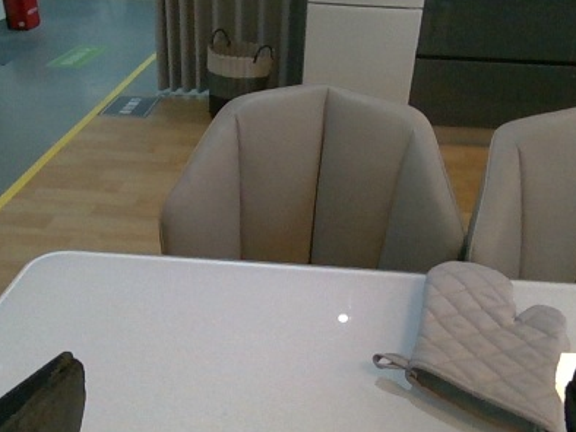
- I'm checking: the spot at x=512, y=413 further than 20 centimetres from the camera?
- Yes.
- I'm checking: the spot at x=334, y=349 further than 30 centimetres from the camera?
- Yes.
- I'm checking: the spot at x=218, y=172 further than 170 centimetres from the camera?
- No.
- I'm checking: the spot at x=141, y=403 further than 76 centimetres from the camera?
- No.
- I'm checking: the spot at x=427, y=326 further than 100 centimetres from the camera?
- No.
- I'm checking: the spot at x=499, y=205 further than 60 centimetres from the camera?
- Yes.
